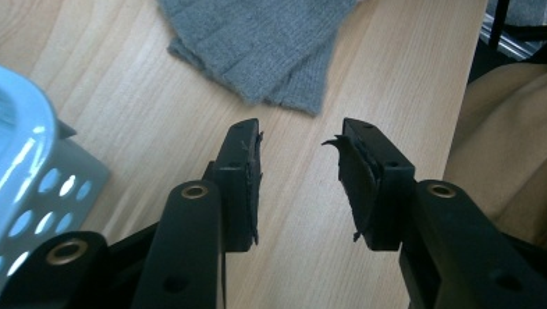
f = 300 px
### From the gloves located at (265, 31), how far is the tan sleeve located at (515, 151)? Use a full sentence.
The direct distance between the gloves located at (265, 31) and the tan sleeve located at (515, 151) works out to 18.6 centimetres.

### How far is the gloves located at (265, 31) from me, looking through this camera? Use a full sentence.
From where the picture was taken, the gloves located at (265, 31) is about 18.5 centimetres away.

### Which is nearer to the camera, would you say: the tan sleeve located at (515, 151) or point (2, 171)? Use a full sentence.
Weighing the tan sleeve located at (515, 151) against point (2, 171) for camera distance, the nearer is point (2, 171).

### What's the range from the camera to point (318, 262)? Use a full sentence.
The camera sees point (318, 262) at a depth of 16.4 centimetres.

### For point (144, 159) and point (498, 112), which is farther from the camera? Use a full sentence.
Depth comparison of point (144, 159) and point (498, 112): the farther is point (498, 112).

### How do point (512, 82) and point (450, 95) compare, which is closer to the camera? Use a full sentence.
When point (512, 82) and point (450, 95) are compared by distance to the camera, the closer is point (450, 95).

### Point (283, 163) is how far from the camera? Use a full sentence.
In this image, the depth of point (283, 163) is roughly 17.3 centimetres.

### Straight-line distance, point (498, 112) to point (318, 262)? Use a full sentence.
The vector from point (498, 112) to point (318, 262) has a length of 18.0 centimetres.

